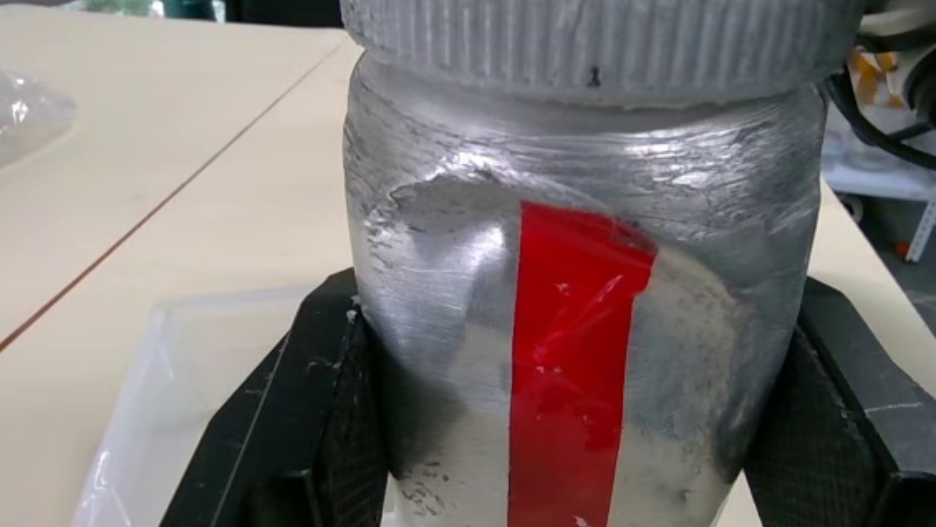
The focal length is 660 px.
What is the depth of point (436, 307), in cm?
6.4
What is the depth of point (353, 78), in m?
0.07
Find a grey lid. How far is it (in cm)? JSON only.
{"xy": [527, 20], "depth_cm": 5.2}
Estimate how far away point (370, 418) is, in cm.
7.6
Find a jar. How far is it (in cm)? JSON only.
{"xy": [585, 120], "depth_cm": 5.5}
